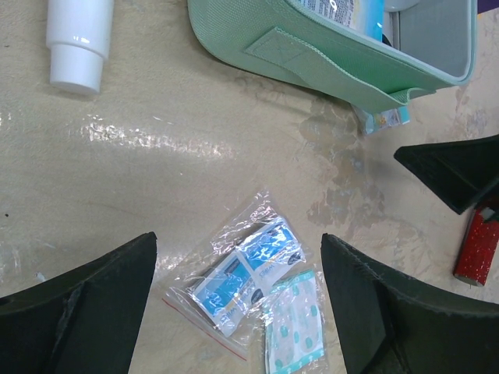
In gripper-forward terms, how far away is the white tube near [79, 23] from the tips (mm)? Roughly is fine. ~94 millimeters
Is the white tube near [79, 23] to your left, gripper-wise? Yes
